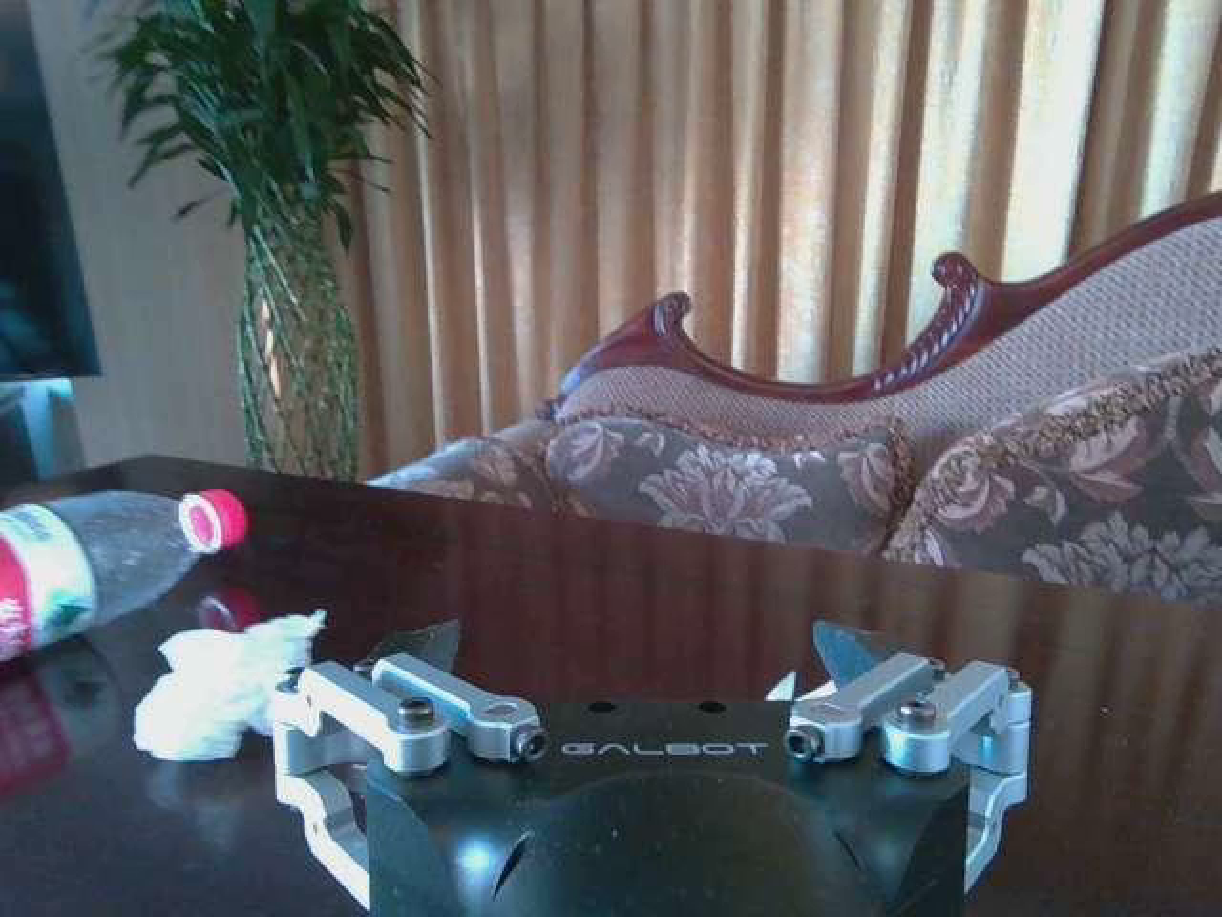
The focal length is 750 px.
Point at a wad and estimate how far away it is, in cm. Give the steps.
Location: (216, 684)
Endpoints: (223, 631), (240, 748)
Span in the image = √((240 - 223)² + (748 - 631)²) = 118 px
Actual span ≈ 4.1 cm
Distance = focal length × actual span / span in the image = 750 × 4.1 / 118 = 26.1 cm
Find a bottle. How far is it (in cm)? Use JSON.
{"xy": [86, 558], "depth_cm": 33.3}
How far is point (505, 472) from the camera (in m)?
1.490
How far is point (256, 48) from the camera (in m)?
1.693
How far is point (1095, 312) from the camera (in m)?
1.305
